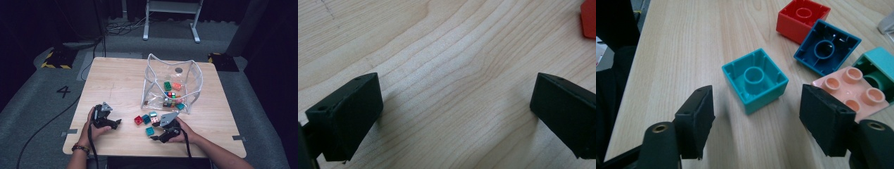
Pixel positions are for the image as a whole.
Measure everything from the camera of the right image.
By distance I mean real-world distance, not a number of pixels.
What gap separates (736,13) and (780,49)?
67 mm

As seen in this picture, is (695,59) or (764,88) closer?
(764,88)

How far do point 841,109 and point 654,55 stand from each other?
15.0cm

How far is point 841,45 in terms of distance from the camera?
0.106m

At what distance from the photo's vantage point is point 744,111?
0.357 ft

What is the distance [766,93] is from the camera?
91mm

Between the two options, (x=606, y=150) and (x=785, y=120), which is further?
(x=606, y=150)

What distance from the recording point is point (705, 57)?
13.6 centimetres

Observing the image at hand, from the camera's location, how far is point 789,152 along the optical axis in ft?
0.309

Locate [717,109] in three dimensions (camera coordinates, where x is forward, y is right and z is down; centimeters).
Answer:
(11.1, -2.0, 1.8)

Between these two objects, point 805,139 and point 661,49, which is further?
point 661,49

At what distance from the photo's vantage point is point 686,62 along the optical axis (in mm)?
134

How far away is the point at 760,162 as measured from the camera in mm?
92

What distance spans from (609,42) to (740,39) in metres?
0.305

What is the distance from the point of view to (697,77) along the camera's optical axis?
4.95 inches

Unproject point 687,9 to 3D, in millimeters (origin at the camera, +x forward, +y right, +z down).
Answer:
(172, -65, -85)

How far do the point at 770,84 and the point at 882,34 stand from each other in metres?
0.122
